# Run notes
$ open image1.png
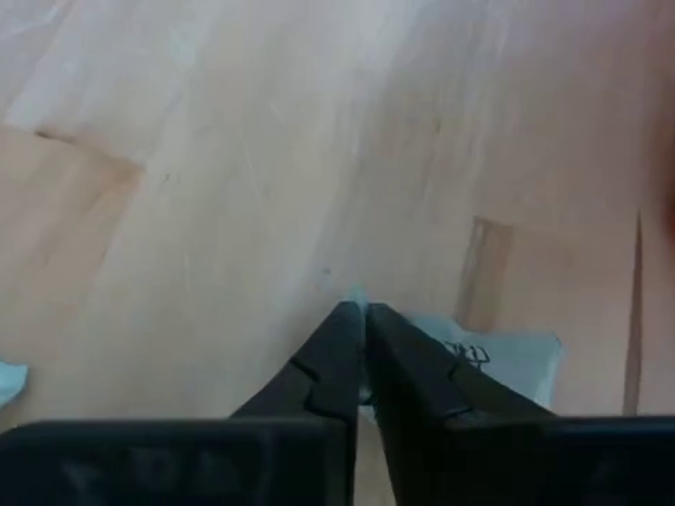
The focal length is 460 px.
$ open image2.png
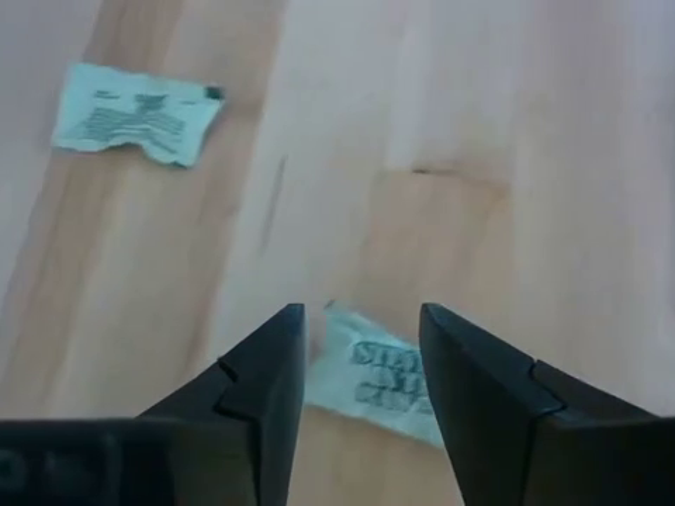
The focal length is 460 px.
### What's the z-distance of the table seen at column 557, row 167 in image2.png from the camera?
15.3 cm

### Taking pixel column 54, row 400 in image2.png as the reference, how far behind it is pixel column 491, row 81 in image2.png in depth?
2.7 cm

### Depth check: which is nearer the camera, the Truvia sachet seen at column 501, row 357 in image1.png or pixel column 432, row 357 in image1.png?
pixel column 432, row 357 in image1.png

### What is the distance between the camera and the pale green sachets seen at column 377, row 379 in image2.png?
12.6 cm

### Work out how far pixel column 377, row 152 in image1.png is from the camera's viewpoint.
12.3 cm

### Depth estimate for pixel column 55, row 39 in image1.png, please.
12.8 cm

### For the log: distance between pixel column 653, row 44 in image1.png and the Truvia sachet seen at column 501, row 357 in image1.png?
11.1 cm

